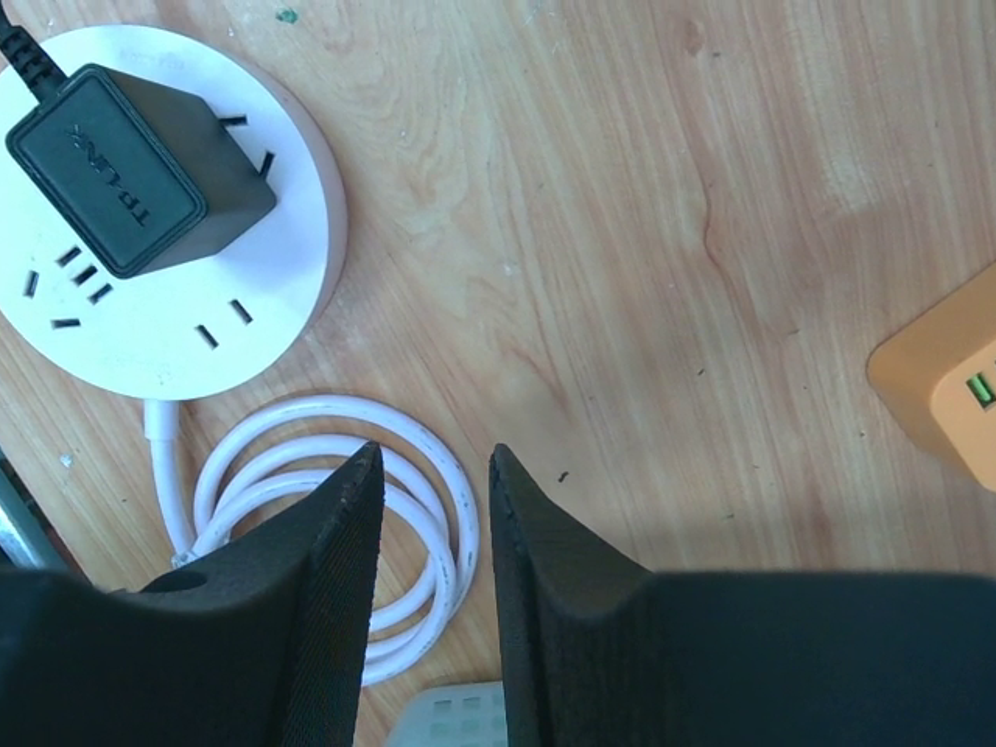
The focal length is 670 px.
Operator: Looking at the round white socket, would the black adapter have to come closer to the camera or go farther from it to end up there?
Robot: farther
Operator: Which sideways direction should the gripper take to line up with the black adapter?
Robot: left
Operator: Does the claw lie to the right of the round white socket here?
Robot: yes
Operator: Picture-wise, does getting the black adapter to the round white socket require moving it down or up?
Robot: down
